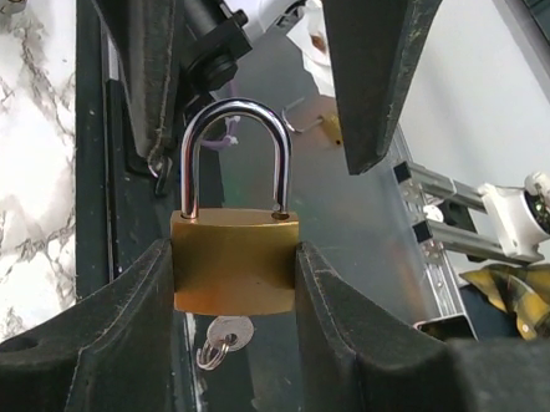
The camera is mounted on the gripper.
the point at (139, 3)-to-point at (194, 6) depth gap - 0.30 m
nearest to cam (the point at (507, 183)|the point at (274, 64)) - The point at (274, 64)
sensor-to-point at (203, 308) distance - 0.14 m
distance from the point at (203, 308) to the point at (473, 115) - 2.61 m
